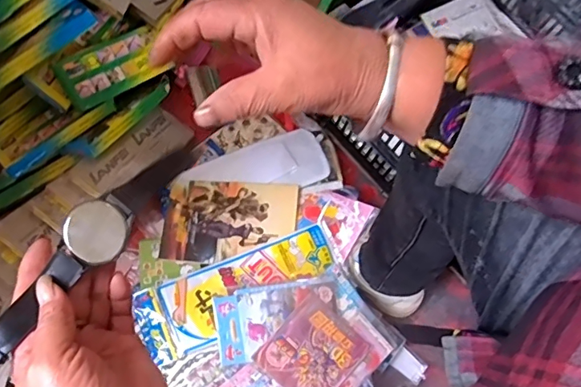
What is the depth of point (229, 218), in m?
0.751
